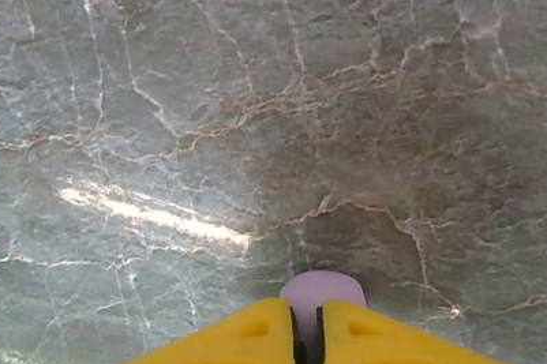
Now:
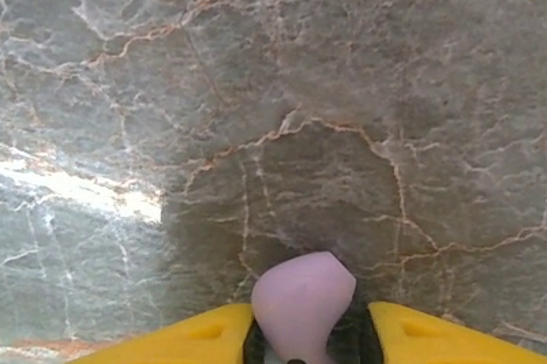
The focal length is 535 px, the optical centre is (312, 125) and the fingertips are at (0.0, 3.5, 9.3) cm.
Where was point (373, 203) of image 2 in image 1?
[398, 270]
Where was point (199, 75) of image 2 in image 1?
[253, 165]
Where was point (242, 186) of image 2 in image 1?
[287, 254]
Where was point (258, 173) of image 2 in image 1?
[301, 244]
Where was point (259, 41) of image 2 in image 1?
[301, 138]
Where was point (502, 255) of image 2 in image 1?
[514, 318]
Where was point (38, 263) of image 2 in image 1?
[124, 312]
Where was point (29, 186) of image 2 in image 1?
[117, 250]
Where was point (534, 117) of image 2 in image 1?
[537, 201]
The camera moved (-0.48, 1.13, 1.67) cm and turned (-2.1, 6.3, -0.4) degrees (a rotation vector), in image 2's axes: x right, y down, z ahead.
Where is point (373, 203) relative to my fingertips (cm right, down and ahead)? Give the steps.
Same point in image 1: (398, 270)
Lens distortion: small
Corrected for the turn = (398, 270) rotated by (2.1, -6.3, 0.4) degrees = (337, 248)
Parallax in y = 248 - 203 = 45 px
Pixels from centre = 248 - 125 = 123 px
Depth = (focal length · move down - pixels from centre · move ahead) / parallax = (535 · 1.13 - 123 · 1.67) / 45 = (604.55 - 205.41) / 45 = 399.14 / 45 = 8.9 cm
Right of the camera = (x - centre x) · depth / focal length = (373 - 312) · 8.9 / 535 = 1.0 cm
Down from the camera = (y - centre y) · depth / focal length = (203 - 125) · 8.9 / 535 = 1.3 cm
From the fingertips = (right, down, depth) - fingertips = (1.0, 1.3, 8.9) - (0.0, 3.5, 9.3) = (1.0, -2.2, -0.4) cm
Between the fingers? no
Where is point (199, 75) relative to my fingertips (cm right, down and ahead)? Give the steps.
Same point in image 1: (253, 165)
Lens distortion: small
Corrected for the turn = (253, 165) rotated by (2.1, -6.3, 0.4) degrees = (192, 145)
Parallax in y = 145 - 75 = 70 px
Pixels from centre = 145 - 125 = 20 px
Depth = (focal length · move down - pixels from centre · move ahead) / parallax = (535 · 1.13 - 20 · 1.67) / 70 = (604.55 - 33.4) / 70 = 571.15 / 70 = 8.2 cm
Right of the camera = (x - centre x) · depth / focal length = (199 - 312) · 8.2 / 535 = -1.7 cm
Down from the camera = (y - centre y) · depth / focal length = (75 - 125) · 8.2 / 535 = -0.8 cm
From the fingertips = (right, down, depth) - fingertips = (-1.7, -0.8, 8.2) - (0.0, 3.5, 9.3) = (-1.7, -4.3, -1.1) cm
Between the fingers? no
